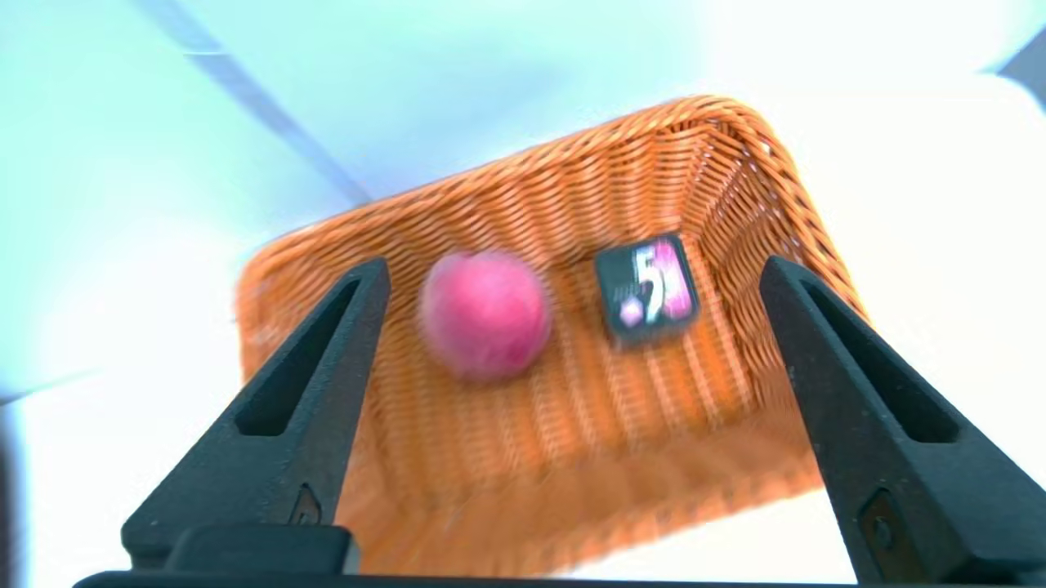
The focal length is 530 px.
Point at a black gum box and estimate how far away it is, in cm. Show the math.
Position in the image: (651, 305)
Edges: (633, 244), (659, 338)
Span in pixels = sqrt((659 - 633)^2 + (338 - 244)^2) = 98 px
True span ≈ 4.6 cm
Distance = focal length * true span / span in pixels = 530 * 4.6 / 98 = 24.9 cm
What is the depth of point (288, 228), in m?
0.302
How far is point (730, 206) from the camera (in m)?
0.297
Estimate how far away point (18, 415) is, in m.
0.393
